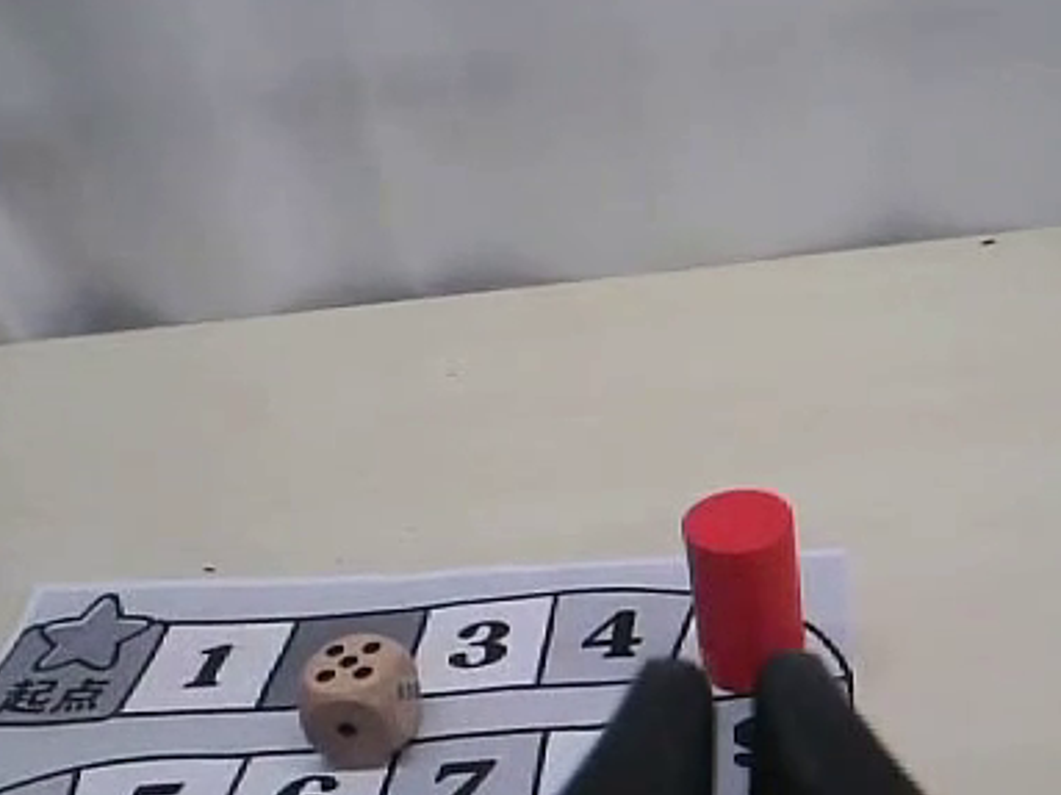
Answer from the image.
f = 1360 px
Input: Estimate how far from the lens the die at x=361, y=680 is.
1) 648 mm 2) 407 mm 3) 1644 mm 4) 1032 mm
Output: 2
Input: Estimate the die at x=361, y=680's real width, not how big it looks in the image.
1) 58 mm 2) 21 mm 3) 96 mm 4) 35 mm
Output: 4
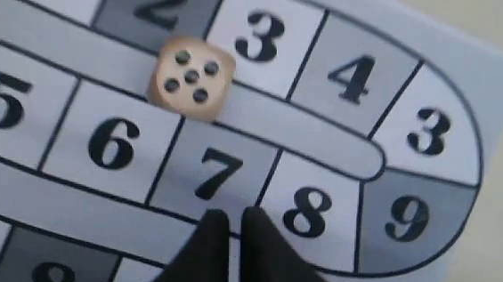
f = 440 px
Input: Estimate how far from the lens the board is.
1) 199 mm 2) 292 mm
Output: 1
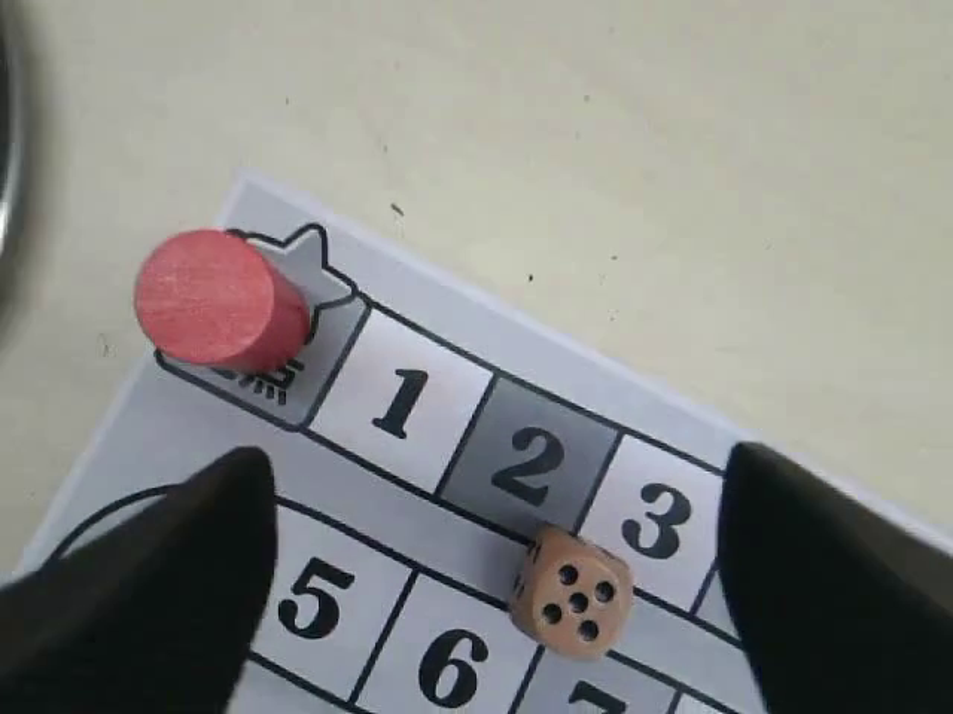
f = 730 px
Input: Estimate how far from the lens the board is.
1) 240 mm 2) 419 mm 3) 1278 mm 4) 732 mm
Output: 1
